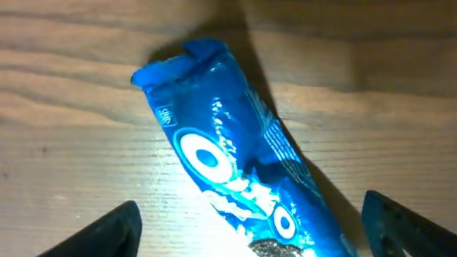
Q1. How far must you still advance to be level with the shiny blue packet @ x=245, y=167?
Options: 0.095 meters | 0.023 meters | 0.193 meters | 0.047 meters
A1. 0.023 meters

